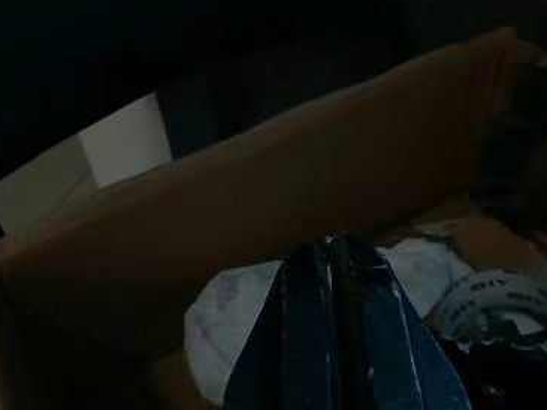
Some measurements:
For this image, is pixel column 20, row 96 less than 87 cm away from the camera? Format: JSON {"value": true}
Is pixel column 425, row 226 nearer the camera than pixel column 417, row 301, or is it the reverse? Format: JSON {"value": "pixel column 417, row 301"}
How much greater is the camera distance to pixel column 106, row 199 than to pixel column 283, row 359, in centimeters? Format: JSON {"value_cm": 32}
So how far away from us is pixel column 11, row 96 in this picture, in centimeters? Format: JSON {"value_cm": 45}
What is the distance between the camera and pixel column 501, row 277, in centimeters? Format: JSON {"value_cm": 41}
